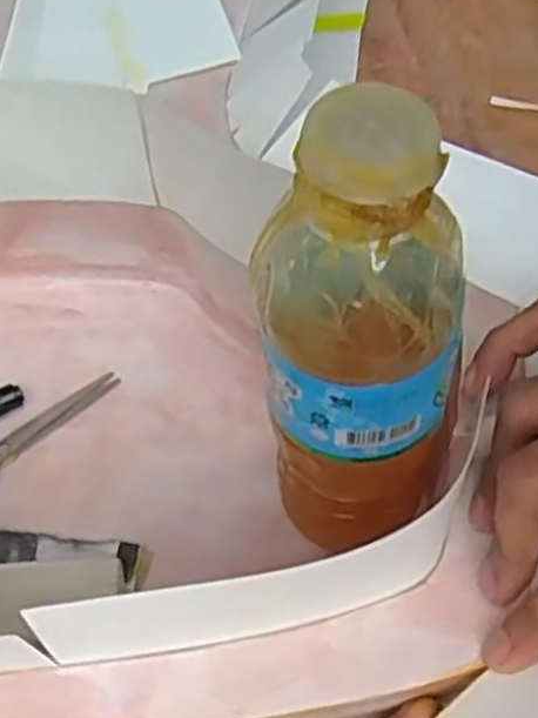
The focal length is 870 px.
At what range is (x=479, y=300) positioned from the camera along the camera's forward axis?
345 millimetres

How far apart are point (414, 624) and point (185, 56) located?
288 millimetres

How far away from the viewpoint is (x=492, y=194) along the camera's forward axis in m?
0.351

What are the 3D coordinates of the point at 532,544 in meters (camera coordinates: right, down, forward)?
(0.077, 0.055, 0.250)

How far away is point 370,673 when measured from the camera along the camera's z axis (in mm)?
265

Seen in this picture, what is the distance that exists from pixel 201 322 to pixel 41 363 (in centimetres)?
8.1

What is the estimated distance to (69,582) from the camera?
355mm

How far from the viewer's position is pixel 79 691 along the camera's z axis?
26.5cm

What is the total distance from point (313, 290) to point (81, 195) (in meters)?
0.212

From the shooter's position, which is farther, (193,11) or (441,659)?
(193,11)

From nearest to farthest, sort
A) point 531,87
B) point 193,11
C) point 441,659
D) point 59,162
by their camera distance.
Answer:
point 441,659 < point 59,162 < point 193,11 < point 531,87

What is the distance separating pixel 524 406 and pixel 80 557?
0.668ft

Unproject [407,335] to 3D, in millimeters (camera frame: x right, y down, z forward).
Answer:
(35, -6, 222)

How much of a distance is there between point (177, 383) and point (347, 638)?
0.180m

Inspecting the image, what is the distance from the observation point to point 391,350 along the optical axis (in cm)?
22.4

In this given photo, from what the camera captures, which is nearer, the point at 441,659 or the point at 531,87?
the point at 441,659

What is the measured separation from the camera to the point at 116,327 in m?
0.439

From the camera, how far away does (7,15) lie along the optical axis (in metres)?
0.450

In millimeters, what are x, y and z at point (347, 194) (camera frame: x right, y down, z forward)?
(17, -36, 195)

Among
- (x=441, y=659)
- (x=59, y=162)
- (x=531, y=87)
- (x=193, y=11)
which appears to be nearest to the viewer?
(x=441, y=659)

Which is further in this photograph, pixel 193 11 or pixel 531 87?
pixel 531 87

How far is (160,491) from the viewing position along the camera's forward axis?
0.388 m

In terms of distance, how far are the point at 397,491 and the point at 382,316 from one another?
122mm
